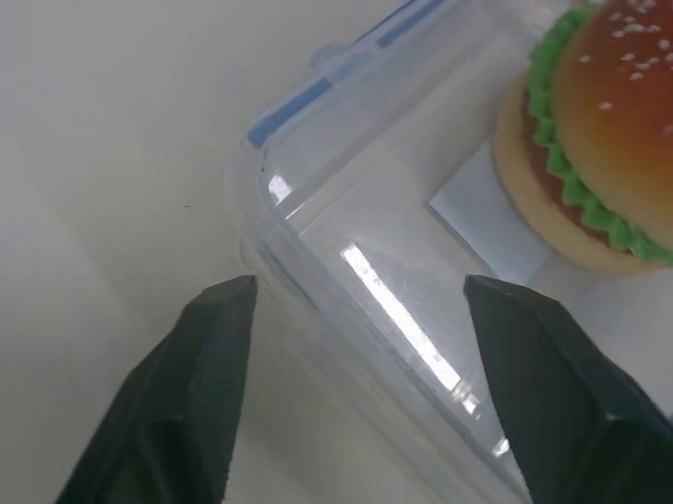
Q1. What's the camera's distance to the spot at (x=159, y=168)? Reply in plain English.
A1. About 5.2 inches from the camera.

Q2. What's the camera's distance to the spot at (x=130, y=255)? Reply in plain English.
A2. About 4.9 inches from the camera.

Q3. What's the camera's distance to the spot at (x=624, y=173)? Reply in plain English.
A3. About 5.1 inches from the camera.

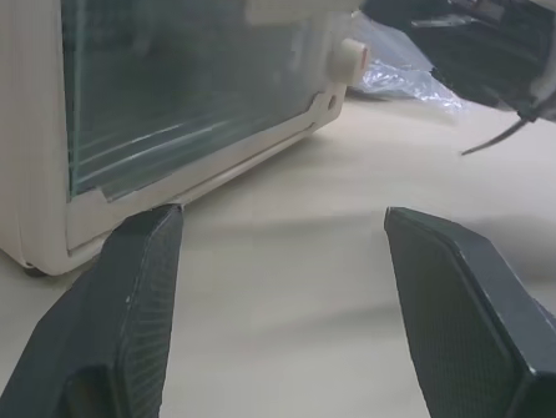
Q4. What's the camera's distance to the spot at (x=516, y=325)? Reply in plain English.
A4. About 2.5 inches from the camera.

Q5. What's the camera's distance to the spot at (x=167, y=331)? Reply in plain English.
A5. About 3.2 inches from the camera.

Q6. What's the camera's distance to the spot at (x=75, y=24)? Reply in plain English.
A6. About 7.0 inches from the camera.

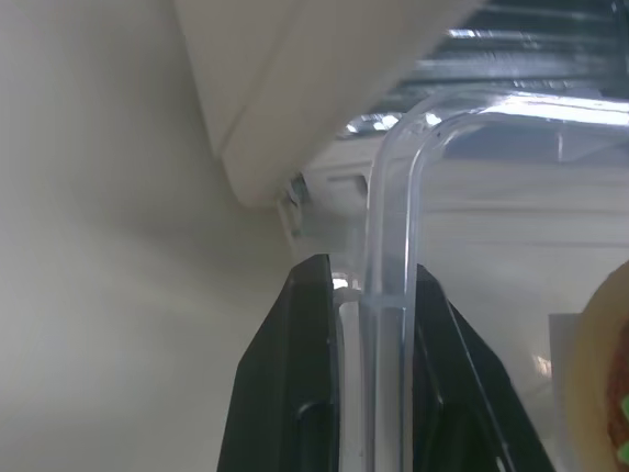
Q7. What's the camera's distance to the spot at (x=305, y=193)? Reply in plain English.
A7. About 5.7 inches from the camera.

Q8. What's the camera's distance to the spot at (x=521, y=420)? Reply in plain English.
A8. About 2.4 inches from the camera.

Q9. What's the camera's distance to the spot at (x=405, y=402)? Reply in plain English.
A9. About 2.8 inches from the camera.

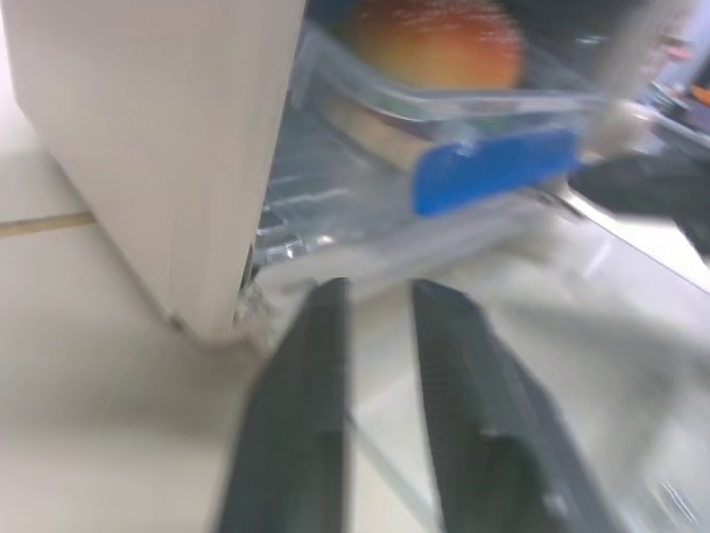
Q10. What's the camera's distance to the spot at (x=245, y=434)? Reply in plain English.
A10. About 2.5 inches from the camera.

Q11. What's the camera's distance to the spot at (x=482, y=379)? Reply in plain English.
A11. About 2.6 inches from the camera.

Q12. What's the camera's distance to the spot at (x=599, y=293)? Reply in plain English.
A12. About 10.4 inches from the camera.

